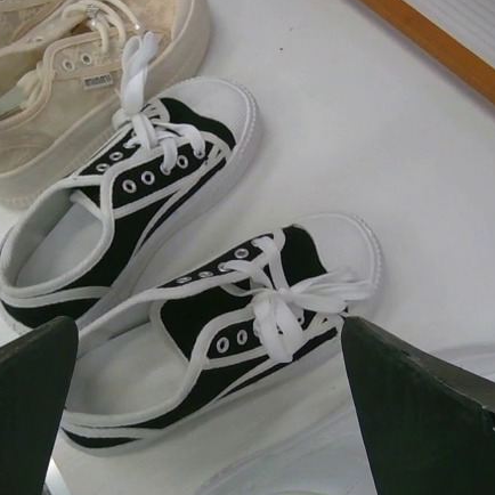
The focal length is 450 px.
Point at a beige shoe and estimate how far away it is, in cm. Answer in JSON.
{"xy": [32, 112], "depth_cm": 30.0}
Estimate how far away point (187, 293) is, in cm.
23.6
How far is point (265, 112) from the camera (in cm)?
37.8
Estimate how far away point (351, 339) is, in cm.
14.1
